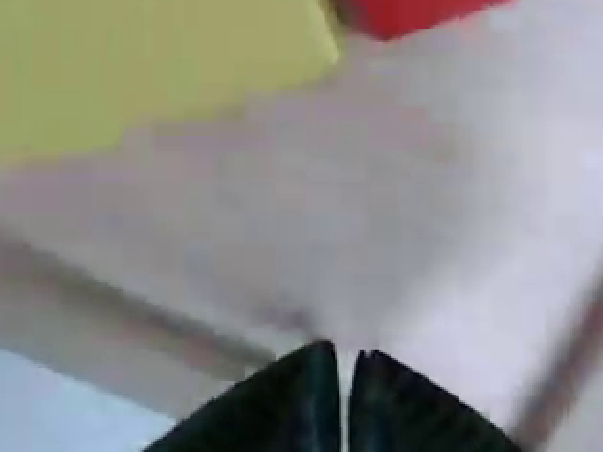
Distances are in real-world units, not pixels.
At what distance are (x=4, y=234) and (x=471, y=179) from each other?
7.2cm

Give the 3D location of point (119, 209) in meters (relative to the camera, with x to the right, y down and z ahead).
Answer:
(-0.028, -0.002, 0.135)

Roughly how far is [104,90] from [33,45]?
0.037 ft

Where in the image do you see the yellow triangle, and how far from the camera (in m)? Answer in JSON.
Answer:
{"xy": [102, 4], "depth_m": 0.125}

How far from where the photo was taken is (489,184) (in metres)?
0.133

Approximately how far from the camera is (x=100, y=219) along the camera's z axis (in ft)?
0.444

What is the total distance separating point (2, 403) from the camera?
14.4 centimetres

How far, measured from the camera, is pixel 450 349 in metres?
0.142

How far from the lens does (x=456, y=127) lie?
0.131 m

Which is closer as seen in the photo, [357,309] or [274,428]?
[274,428]

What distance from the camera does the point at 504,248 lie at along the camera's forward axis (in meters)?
0.136

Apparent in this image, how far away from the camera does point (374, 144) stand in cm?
13.2

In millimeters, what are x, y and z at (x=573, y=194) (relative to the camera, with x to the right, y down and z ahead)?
(42, -5, 134)

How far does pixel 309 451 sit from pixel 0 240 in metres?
0.058

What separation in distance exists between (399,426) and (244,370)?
35mm

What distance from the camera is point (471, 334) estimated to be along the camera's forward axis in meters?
0.141
